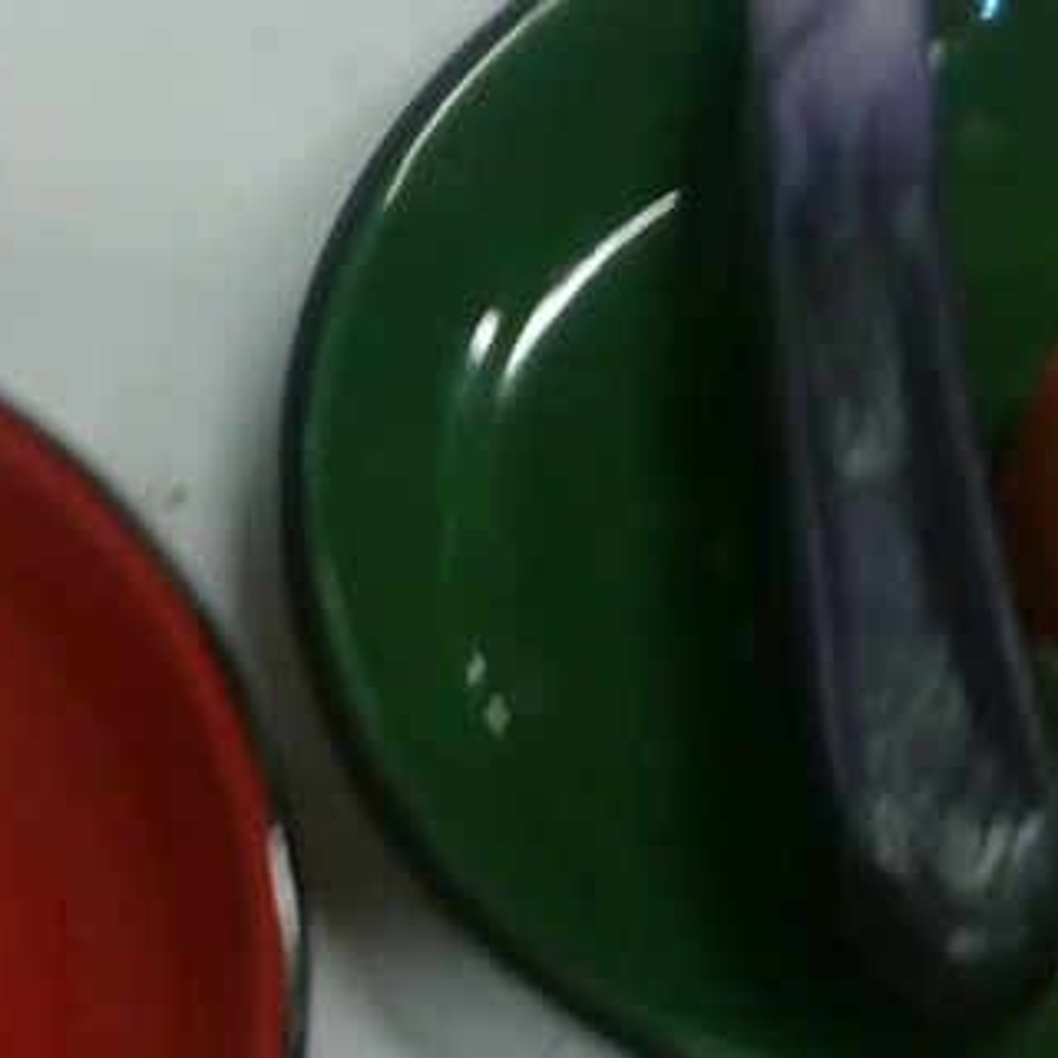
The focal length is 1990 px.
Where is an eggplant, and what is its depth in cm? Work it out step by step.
Location: (960, 894)
Edges: (784, 533), (990, 500)
Span in the image = √((990 − 784)² + (533 − 500)²) = 209 px
Physical span ≈ 3.1 cm
Depth = focal length × physical span / span in the image = 1990 × 3.1 / 209 = 29.5 cm
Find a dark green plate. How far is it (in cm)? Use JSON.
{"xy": [533, 530], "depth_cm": 34.5}
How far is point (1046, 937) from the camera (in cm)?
28.7
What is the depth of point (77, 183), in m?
0.38
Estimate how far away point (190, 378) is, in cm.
36.5
